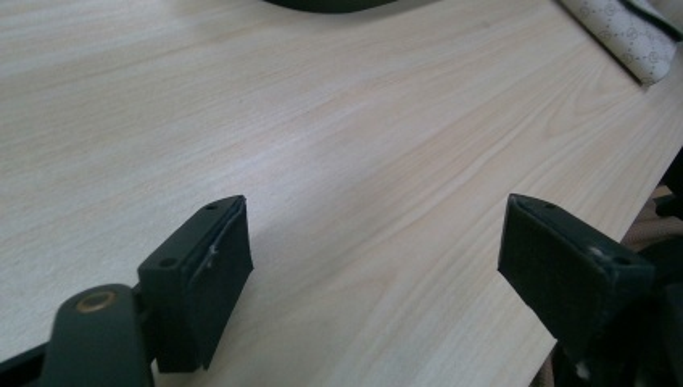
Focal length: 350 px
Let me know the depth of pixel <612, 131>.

236 mm

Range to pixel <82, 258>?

104 mm

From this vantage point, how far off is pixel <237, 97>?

142 mm

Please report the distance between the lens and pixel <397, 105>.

172 mm

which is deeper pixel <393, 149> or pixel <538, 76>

pixel <538, 76>

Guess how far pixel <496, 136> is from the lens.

191 mm

